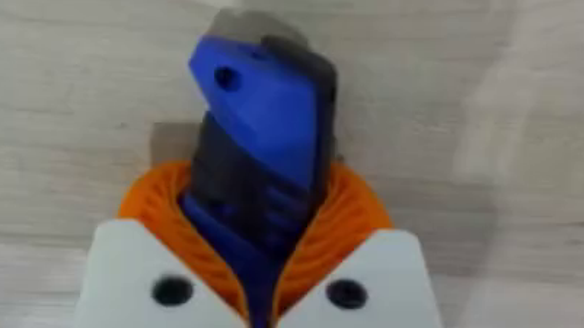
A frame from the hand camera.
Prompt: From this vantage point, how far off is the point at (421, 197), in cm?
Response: around 21.3 cm

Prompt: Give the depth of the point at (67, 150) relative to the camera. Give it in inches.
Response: around 7.4 in

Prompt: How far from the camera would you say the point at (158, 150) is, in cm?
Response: around 19.1 cm

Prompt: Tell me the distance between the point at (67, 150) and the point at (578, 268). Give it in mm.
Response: around 216 mm

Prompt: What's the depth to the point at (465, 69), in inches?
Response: around 7.4 in

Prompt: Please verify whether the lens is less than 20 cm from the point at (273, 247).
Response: yep

